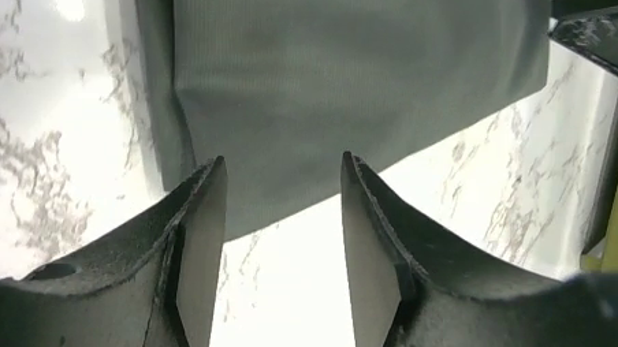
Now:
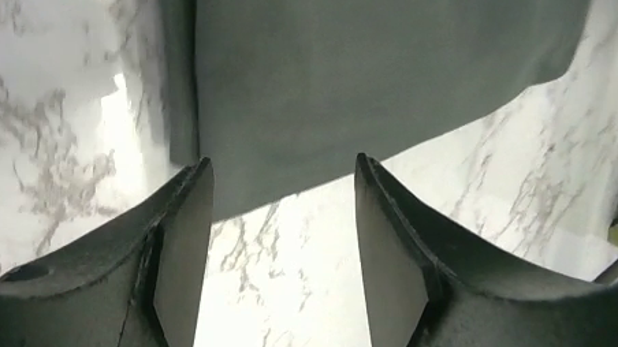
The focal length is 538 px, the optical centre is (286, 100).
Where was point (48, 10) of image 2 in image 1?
[48, 58]
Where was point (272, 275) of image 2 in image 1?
[255, 305]
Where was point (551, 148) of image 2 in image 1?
[518, 179]
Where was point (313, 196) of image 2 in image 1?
[293, 225]
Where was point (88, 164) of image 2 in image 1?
[80, 200]
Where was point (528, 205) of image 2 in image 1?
[499, 235]
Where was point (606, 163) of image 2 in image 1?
[573, 192]
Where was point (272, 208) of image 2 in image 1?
[254, 239]
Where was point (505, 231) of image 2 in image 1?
hidden
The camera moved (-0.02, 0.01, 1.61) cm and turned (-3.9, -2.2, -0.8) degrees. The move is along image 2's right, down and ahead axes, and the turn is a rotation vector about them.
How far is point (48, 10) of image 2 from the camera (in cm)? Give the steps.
Match in image 1: (48, 58)
Lens distortion: small
With the camera's turn undone = (48, 58) rotated by (3.9, 2.2, 0.8) degrees = (71, 19)
Shift in x = 71 - 48 = 23 px
Pixels from centre = 71 - 286 = -215 px
Depth = (focal length × move right - pixels from centre × move ahead) / shift = (538 × (-0.02) - (-215) × 1.61) / 23 = (-10.76 - (-346.15)) / 23 = 335.39 / 23 = 14.6 cm
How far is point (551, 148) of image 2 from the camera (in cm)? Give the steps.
Match in image 1: (518, 179)
Lens distortion: small
With the camera's turn undone = (518, 179) rotated by (3.9, 2.2, 0.8) degrees = (540, 146)
Shift in x = 540 - 551 = -11 px
Pixels from centre = 540 - 286 = 254 px
Depth = (focal length × move right - pixels from centre × move ahead) / shift = (538 × (-0.02) - 254 × 1.61) / (-11) = (-10.76 - 408.94) / (-11) = -419.7 / (-11) = 38.2 cm
